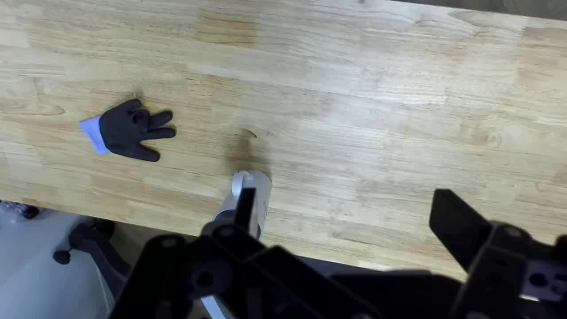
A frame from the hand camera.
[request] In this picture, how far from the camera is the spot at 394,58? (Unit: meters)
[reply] That's 0.476 m.
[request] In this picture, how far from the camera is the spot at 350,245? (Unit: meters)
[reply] That's 0.675 m.
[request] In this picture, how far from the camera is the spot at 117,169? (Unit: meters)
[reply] That's 0.669 m.
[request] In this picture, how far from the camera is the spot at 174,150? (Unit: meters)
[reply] That's 0.621 m.
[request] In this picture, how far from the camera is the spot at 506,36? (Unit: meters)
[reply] That's 0.439 m.
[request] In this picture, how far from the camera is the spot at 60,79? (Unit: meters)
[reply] That's 0.582 m.
